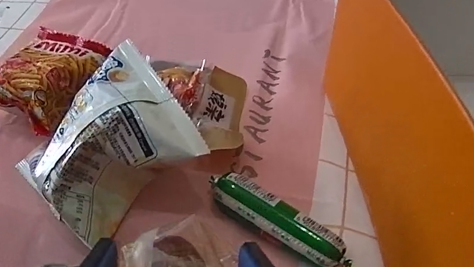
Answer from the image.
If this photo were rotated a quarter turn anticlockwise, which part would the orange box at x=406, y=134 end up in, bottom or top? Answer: Top
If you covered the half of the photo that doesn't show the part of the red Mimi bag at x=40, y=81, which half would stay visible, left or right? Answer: Left
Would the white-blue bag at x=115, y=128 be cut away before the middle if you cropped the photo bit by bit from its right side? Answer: No
